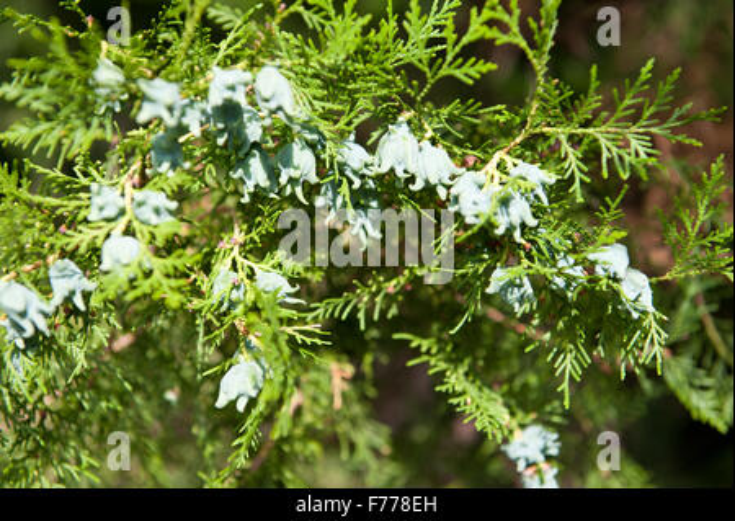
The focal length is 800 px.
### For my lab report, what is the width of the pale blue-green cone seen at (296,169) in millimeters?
That'd be about 11 mm.

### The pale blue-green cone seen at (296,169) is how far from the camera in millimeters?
I'd say 226 mm.

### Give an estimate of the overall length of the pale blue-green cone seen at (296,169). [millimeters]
Looks like 17 mm.

